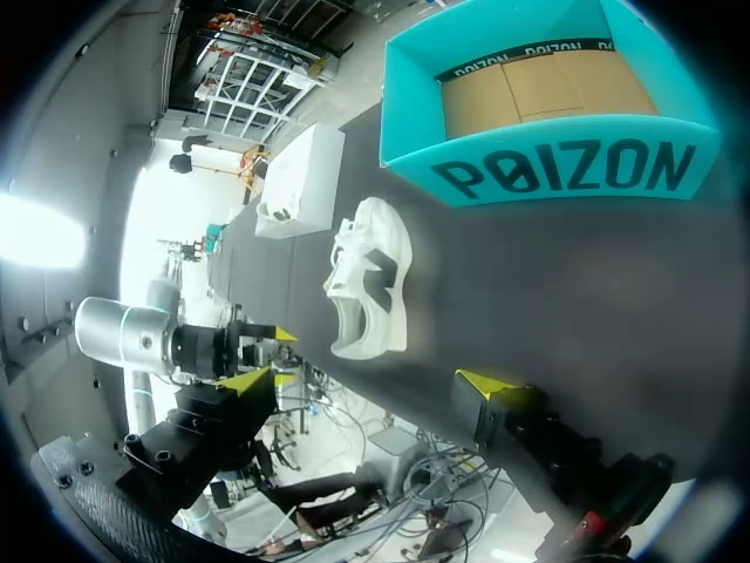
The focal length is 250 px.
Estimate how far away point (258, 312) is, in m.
1.057
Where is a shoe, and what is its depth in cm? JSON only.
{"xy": [370, 255], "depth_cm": 40.0}
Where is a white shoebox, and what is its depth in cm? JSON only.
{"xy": [298, 210], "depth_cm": 55.3}
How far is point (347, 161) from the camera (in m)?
0.590
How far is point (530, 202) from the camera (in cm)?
26.4
